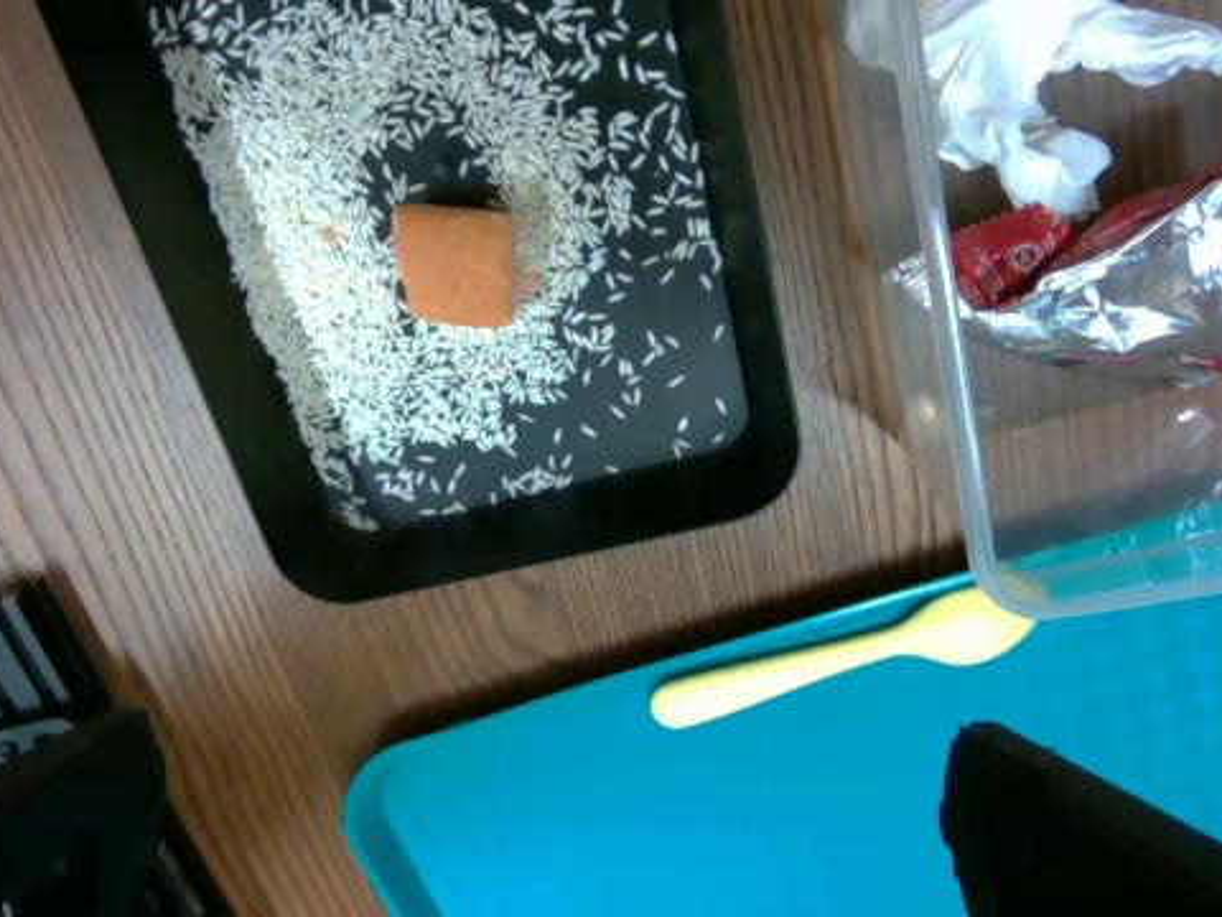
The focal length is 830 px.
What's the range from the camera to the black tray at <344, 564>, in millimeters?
Somewhere near 315 mm.
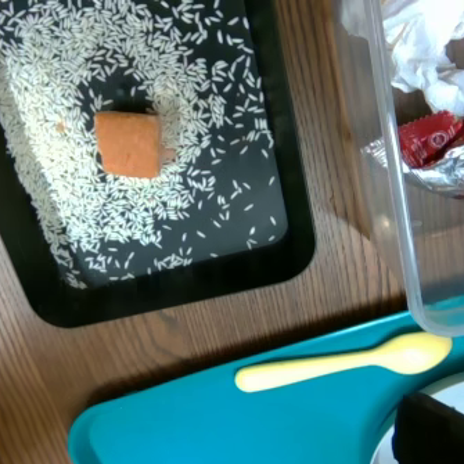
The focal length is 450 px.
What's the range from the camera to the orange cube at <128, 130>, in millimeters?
Somewhere near 264 mm.
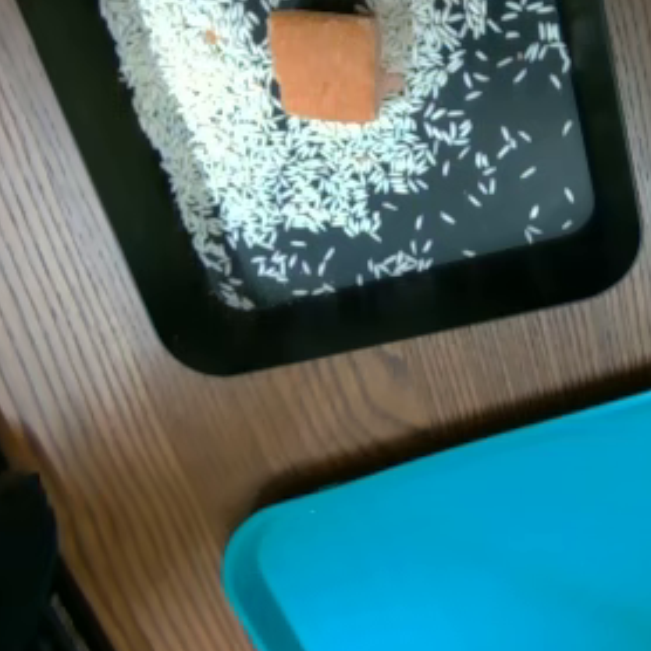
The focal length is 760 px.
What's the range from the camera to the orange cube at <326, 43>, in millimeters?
Somewhere near 264 mm.
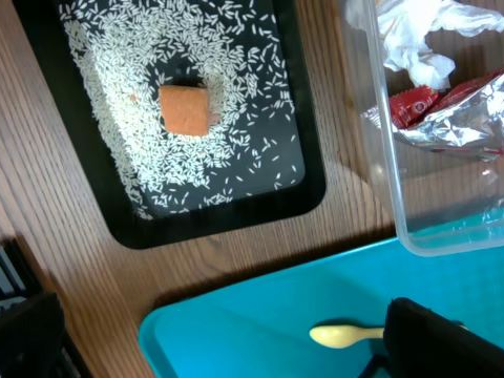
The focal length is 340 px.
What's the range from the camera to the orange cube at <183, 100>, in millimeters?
Somewhere near 264 mm.
